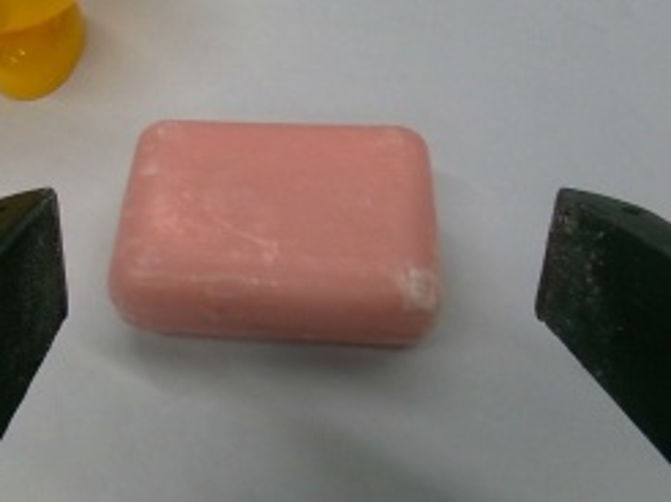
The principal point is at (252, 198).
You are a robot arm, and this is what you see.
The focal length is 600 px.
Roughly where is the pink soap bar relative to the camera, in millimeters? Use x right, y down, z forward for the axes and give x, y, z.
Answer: (5, 11, 134)
